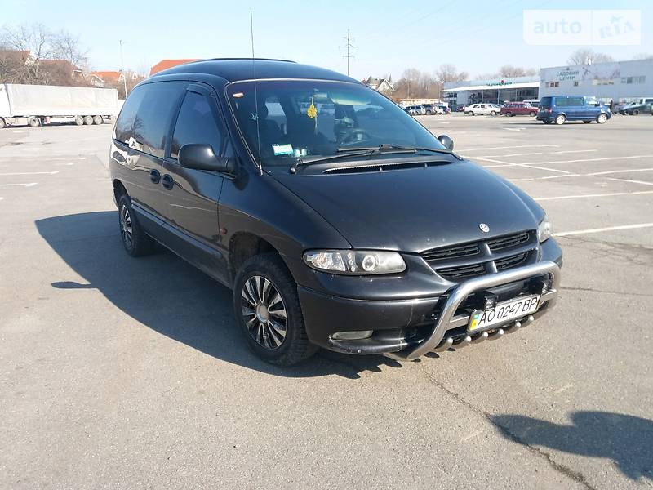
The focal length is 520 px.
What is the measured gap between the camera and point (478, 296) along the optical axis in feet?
9.67

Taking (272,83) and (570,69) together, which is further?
(570,69)

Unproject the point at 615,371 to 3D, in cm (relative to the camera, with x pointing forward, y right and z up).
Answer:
(342, 188, -82)

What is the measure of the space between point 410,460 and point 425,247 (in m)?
1.11

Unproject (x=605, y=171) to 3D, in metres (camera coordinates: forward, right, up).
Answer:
(12.69, 6.75, 1.77)

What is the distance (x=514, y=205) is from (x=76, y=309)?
12.0 ft

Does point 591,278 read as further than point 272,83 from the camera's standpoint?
Yes

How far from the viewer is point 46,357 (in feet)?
12.1

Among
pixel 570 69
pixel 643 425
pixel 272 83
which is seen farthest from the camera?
pixel 570 69

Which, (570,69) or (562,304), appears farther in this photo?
(570,69)

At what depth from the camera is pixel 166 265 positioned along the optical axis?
576 centimetres

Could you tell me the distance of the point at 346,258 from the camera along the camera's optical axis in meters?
2.89

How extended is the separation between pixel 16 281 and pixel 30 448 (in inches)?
124

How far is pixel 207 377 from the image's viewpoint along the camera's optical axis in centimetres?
338

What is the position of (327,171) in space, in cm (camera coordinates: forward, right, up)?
(347, 1, 48)

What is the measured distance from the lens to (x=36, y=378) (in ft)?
11.2

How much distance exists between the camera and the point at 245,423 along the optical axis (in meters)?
2.90

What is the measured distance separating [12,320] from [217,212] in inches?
82.5

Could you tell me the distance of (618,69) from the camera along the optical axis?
66.9m

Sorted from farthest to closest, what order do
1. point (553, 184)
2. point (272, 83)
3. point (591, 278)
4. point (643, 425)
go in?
1. point (553, 184)
2. point (591, 278)
3. point (272, 83)
4. point (643, 425)

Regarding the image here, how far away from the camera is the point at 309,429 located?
9.33ft

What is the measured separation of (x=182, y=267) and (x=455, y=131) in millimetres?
27631

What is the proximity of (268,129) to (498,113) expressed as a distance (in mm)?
64674
